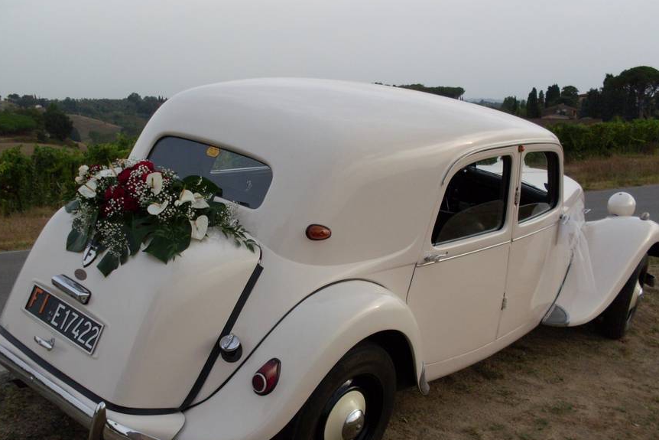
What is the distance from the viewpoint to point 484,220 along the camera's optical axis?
3858mm

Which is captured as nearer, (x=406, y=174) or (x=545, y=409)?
(x=406, y=174)

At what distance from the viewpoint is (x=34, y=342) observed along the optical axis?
3.05m

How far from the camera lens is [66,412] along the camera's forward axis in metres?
2.75

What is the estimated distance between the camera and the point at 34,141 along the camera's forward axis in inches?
501

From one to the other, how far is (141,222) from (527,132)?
2481 mm

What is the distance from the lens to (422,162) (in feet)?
11.0

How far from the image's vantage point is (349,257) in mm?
3158

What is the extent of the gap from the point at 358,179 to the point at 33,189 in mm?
10079

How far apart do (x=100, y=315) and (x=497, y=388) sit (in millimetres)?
2662

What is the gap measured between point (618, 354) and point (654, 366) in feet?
0.85

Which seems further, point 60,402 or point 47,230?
point 47,230

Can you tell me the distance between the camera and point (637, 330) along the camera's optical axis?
5.38 m

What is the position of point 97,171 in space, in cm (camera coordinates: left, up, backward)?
(123, 26, -338)

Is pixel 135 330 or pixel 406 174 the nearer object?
pixel 135 330

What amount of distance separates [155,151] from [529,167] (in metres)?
2.51

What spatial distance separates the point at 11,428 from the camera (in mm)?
3352

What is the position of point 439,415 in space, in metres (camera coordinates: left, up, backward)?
(-0.67, -1.18, -3.84)

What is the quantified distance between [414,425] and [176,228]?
1837 mm

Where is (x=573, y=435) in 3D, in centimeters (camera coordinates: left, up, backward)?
(-143, -126, -373)

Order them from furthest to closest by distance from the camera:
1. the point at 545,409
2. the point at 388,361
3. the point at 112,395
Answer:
1. the point at 545,409
2. the point at 388,361
3. the point at 112,395

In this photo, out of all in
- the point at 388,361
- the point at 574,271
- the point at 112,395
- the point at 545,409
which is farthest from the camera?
the point at 574,271

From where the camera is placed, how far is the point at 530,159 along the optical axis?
4300mm
